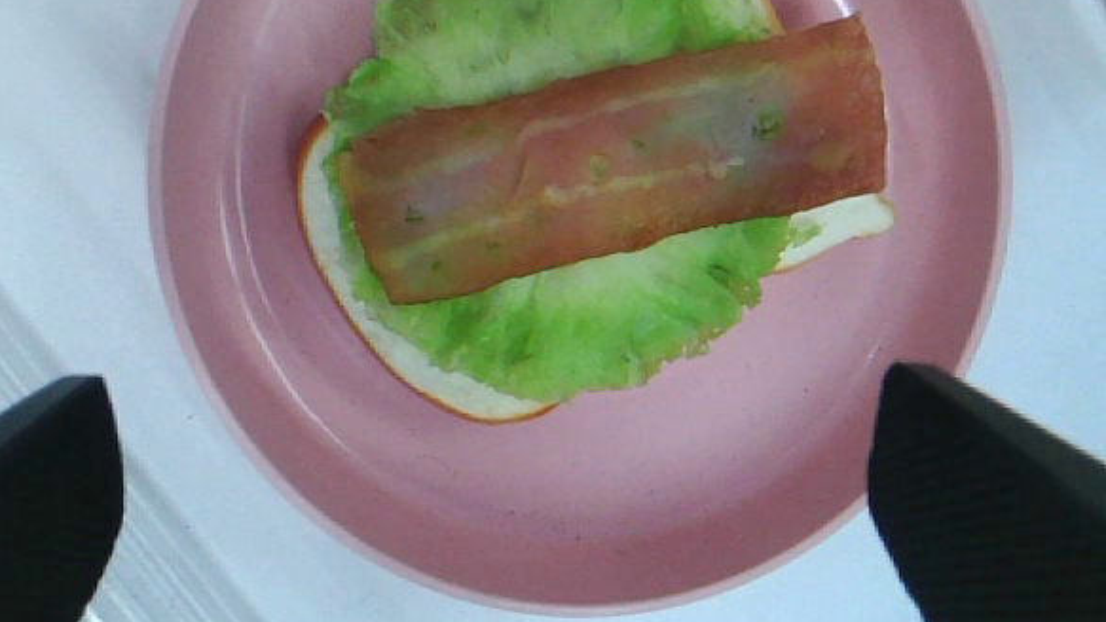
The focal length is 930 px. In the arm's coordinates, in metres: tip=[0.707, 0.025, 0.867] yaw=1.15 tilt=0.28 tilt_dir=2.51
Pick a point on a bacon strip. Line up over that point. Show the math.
Bacon strip: at (602, 164)
Where the gripper would land: (459, 285)
Offset right in the image: about 0.033 m
Offset up in the image: about 0.030 m
Image right, in the arm's axes = (cos(yaw), sin(yaw)) = (cos(1.15), sin(1.15)) = (0.408, 0.913)
Image up, in the arm's axes = (-sin(yaw), cos(yaw)) = (-0.913, 0.408)
Move = offset right * image right + offset up * image up = 0.033 * (0.408, 0.913) + 0.030 * (-0.913, 0.408) = (-0.014, 0.042) m
New position = tip + move = (0.707, 0.025) + (-0.014, 0.042) = (0.693, 0.067) m
Length of the move = sqrt((-0.014)^2 + 0.042^2) = 0.044 m
Lined up before moving (within 0.02 m)? 0.044 >= 0.02, so no
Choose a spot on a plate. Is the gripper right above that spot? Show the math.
Plate: at (664, 492)
Where the gripper would land: (459, 285)
Offset right in the image: about 0.058 m
Offset up in the image: about -0.062 m
Image right, in the arm's axes = (cos(yaw), sin(yaw)) = (cos(1.15), sin(1.15)) = (0.408, 0.913)
Image up, in the arm's axes = (-sin(yaw), cos(yaw)) = (-0.913, 0.408)
Move = offset right * image right + offset up * image up = 0.058 * (0.408, 0.913) + (-0.062) * (-0.913, 0.408) = (0.080, 0.028) m
New position = tip + move = (0.707, 0.025) + (0.080, 0.028) = (0.787, 0.053) m
Length of the move = sqrt(0.080^2 + 0.028^2) = 0.085 m
Lined up (within 0.02 m)? 0.085 >= 0.02, so no
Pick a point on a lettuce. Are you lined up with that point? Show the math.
Lettuce: at (509, 14)
Where the gripper would land: (459, 285)
Offset right in the image: about 0.012 m
Offset up in the image: about 0.064 m
Image right, in the arm's axes = (cos(yaw), sin(yaw)) = (cos(1.15), sin(1.15)) = (0.408, 0.913)
Image up, in the arm's axes = (-sin(yaw), cos(yaw)) = (-0.913, 0.408)
Move = offset right * image right + offset up * image up = 0.012 * (0.408, 0.913) + 0.064 * (-0.913, 0.408) = (-0.054, 0.037) m
New position = tip + move = (0.707, 0.025) + (-0.054, 0.037) = (0.653, 0.062) m
Length of the move = sqrt((-0.054)^2 + 0.037^2) = 0.065 m
Lined up (within 0.02 m)? 0.065 >= 0.02, so no
